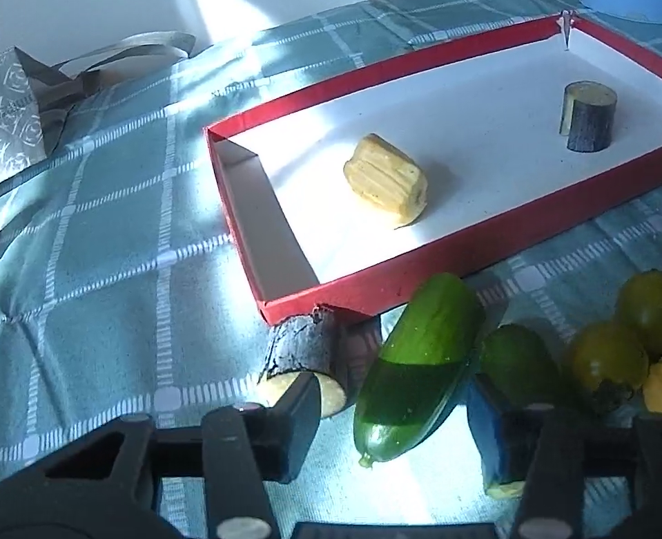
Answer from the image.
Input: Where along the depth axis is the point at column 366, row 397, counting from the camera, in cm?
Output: approximately 18.3 cm
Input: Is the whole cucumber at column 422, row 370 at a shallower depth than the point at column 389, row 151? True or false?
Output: true
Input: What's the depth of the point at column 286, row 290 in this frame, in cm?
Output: approximately 25.6 cm
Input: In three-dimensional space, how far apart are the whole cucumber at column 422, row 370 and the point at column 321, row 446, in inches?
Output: approximately 2.1 in
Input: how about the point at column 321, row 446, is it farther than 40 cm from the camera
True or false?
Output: false
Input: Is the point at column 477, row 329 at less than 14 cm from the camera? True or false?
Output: false
